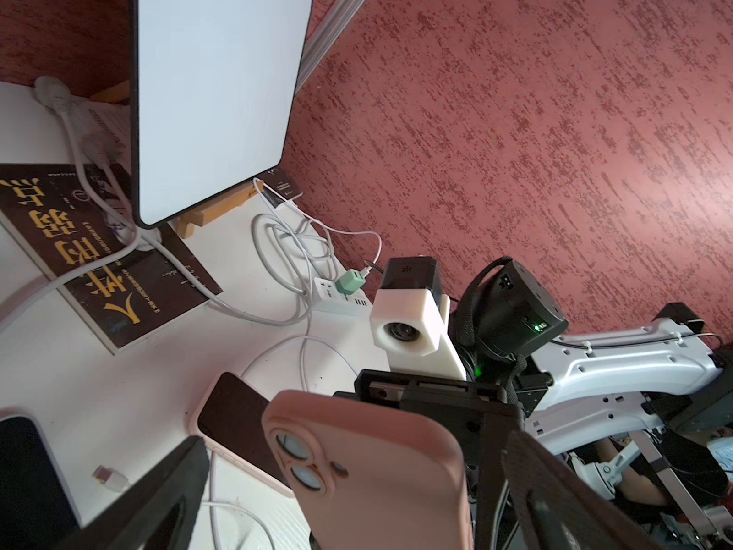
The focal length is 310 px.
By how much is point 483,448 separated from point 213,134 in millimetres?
423

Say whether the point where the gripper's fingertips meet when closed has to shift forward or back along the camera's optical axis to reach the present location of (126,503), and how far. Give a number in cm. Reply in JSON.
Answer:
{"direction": "back", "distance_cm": 3.0}

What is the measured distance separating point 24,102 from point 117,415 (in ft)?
1.229

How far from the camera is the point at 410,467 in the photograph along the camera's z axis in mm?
95

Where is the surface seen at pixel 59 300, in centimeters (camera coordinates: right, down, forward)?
(-28.7, 2.2, 27.9)

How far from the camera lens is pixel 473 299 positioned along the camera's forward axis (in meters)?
0.267

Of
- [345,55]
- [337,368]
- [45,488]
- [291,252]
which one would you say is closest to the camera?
[45,488]

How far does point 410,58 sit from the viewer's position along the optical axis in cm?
65.3

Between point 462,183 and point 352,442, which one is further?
point 462,183

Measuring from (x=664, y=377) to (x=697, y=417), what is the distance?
0.227 ft

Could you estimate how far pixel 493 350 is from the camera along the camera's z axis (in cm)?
25.2

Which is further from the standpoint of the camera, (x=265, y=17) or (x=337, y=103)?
(x=337, y=103)

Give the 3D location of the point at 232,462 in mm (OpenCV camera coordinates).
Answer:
(-140, 182, 318)

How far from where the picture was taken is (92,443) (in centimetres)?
24.4

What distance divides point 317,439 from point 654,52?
0.797m

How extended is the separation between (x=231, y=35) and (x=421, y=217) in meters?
0.500

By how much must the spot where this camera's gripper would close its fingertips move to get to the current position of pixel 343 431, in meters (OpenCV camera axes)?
(-0.005, -0.003, 0.003)

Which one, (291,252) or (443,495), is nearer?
(443,495)

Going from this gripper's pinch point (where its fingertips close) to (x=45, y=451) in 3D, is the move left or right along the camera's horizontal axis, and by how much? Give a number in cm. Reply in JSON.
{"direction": "left", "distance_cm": 22.9}

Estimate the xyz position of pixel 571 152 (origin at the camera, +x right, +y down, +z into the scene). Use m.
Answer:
(0.405, -0.227, 0.620)

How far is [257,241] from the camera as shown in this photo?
0.545 m

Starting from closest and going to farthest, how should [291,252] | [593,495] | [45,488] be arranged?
[593,495] → [45,488] → [291,252]

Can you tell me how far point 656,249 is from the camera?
2.058ft

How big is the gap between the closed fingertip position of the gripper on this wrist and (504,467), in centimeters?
4.7

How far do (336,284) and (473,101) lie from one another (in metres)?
0.453

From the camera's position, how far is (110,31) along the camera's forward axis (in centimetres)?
38.8

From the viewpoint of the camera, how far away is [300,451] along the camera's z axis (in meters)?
0.113
